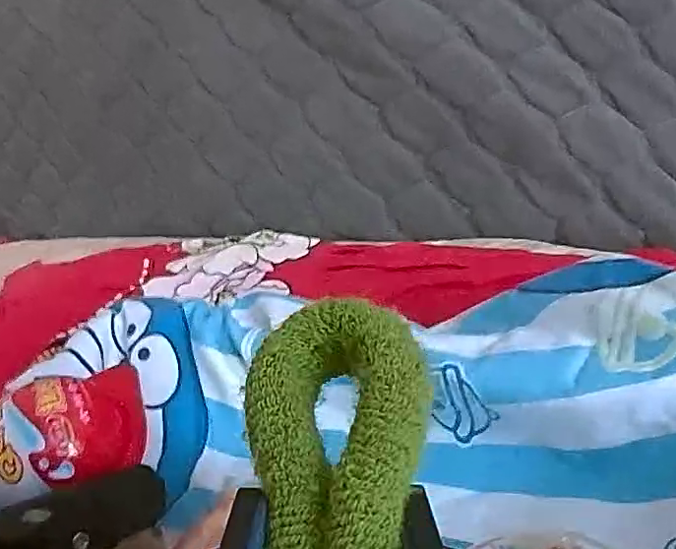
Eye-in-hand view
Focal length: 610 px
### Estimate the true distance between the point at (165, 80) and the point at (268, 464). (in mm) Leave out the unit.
468

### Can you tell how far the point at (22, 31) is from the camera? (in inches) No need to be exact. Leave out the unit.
21

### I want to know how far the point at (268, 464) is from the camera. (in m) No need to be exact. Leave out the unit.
0.11

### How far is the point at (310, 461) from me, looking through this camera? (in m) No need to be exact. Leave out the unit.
0.11

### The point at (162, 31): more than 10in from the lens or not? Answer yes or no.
Yes.

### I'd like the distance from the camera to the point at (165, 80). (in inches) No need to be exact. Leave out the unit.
20

